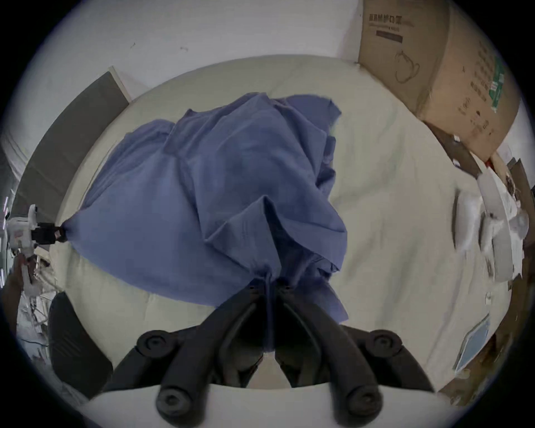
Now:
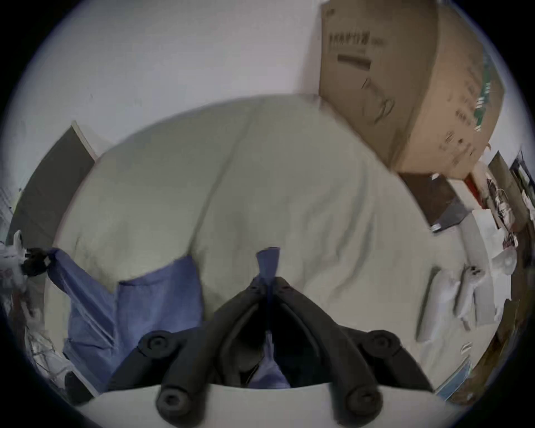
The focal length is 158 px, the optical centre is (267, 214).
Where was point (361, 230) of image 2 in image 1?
[394, 136]
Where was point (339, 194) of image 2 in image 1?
[375, 113]
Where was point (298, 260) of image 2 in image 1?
[345, 137]
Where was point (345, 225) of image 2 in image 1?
[380, 130]
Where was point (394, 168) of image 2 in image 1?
[420, 116]
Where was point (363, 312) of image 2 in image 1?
[404, 189]
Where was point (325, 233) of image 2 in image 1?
[366, 128]
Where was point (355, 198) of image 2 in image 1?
[387, 119]
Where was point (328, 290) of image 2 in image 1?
[372, 161]
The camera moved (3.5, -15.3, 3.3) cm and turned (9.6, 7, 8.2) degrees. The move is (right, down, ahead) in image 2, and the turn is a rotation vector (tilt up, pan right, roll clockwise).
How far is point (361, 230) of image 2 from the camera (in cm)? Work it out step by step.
Same point in image 1: (394, 136)
Lens distortion: too large to triangulate
Depth by eye ≈ 21.3 cm
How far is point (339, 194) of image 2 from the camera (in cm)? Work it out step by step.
Same point in image 1: (375, 113)
Lens distortion: too large to triangulate
Depth by eye ≈ 25.1 cm
